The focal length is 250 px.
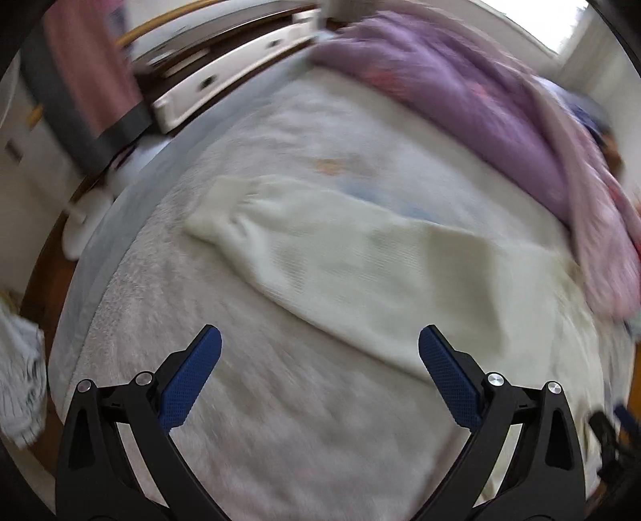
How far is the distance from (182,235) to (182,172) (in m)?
0.106

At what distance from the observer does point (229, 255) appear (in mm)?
276

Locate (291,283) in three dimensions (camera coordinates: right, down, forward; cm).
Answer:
(-3.4, 3.0, 27.7)

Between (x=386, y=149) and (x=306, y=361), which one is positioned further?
(x=386, y=149)

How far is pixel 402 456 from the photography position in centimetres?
23.1

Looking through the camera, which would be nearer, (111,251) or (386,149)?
(111,251)

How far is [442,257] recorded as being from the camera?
1.044ft

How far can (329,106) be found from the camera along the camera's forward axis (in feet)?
1.285

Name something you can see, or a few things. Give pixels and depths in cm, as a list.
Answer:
- outstretched sleeve [321, 257]: 29.6 cm

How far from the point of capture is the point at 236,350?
0.821 ft

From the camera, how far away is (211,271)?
26.9 cm

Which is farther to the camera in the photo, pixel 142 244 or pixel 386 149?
pixel 386 149

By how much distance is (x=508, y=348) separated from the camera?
0.296 m

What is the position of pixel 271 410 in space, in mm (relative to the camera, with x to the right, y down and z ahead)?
(-57, 174, 236)

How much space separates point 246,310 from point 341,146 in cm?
28.0

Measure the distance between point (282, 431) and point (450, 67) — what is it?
831 millimetres

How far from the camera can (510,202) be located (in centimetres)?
40.8

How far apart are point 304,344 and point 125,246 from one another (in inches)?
10.89
